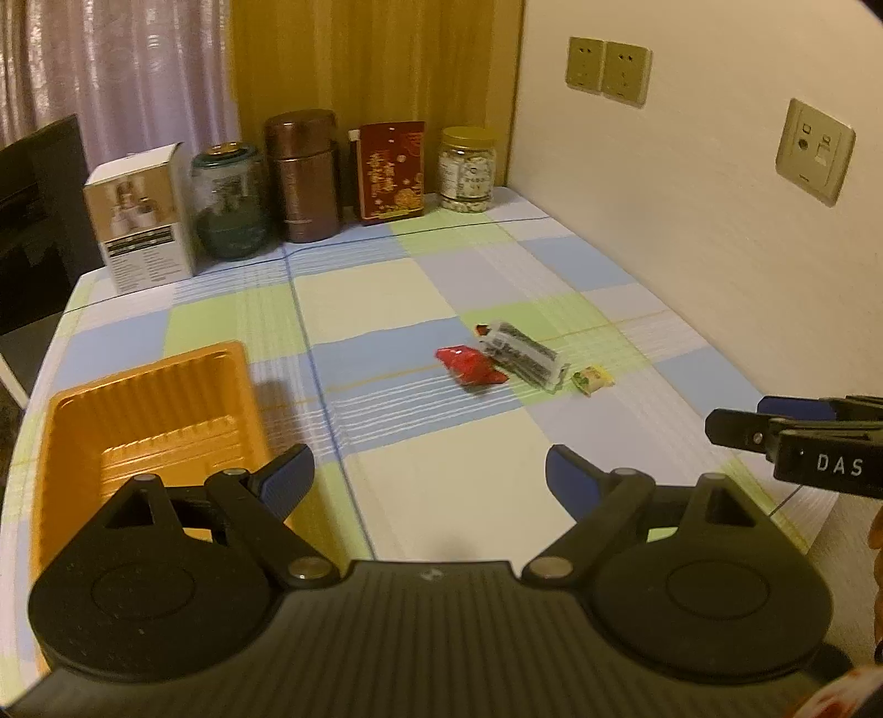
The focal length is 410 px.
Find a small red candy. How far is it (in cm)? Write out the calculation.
Pixel: (467, 365)
Edge pixels: (456, 380), (483, 354)
Apparent size = sqrt((483 - 456)^2 + (380 - 354)^2) = 37 px
Actual size ≈ 3.4 cm
Distance = focal length * actual size / apparent size = 410 * 3.4 / 37 = 37.7 cm
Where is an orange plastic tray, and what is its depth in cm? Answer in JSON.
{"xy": [182, 417], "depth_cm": 33.0}
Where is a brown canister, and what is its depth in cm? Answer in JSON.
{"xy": [302, 146], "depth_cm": 51.2}
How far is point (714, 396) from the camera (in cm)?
38.4
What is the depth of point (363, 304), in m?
0.488
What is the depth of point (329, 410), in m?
0.368
